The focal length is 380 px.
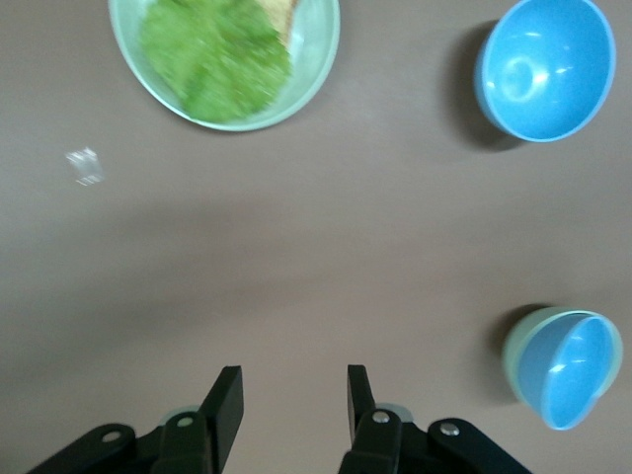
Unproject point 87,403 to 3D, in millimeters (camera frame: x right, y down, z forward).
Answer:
(-266, 186, 436)

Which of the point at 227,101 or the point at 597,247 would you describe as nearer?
the point at 227,101

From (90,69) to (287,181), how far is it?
21.3 centimetres

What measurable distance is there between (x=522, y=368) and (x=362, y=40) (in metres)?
0.40

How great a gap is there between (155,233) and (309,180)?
17.2 centimetres

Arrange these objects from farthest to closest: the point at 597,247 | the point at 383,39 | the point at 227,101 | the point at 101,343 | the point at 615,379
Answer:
the point at 615,379 → the point at 597,247 → the point at 101,343 → the point at 383,39 → the point at 227,101

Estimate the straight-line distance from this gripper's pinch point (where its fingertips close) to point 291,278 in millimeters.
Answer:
269

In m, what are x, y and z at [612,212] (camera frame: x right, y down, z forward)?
(0.358, -0.035, 0.462)

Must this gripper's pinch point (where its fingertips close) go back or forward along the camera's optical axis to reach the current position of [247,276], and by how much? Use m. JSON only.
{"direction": "forward", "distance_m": 0.260}

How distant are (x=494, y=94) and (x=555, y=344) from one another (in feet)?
0.89

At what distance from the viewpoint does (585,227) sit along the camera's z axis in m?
0.46

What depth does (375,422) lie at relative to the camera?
0.11m

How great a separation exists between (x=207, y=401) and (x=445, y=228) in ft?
1.21

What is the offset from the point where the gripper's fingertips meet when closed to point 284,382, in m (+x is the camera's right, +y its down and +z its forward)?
(-0.031, 0.109, 0.297)

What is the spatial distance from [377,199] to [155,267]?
0.825 feet

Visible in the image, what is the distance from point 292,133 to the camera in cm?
39.5

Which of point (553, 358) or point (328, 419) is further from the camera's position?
point (328, 419)

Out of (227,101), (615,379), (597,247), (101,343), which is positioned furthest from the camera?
(615,379)

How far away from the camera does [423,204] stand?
431 millimetres

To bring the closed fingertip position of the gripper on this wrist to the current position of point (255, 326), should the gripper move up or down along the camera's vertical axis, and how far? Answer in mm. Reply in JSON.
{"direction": "down", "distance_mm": 35}

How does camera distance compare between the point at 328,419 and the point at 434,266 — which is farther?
the point at 328,419

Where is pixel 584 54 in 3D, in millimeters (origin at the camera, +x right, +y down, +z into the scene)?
(267, -188, 382)

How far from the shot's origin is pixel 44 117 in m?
0.36

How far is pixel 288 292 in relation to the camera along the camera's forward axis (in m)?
0.43

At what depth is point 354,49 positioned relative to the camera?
38.3 cm

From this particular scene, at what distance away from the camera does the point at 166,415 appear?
17.77 inches

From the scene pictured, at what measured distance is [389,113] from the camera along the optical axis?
1.321ft
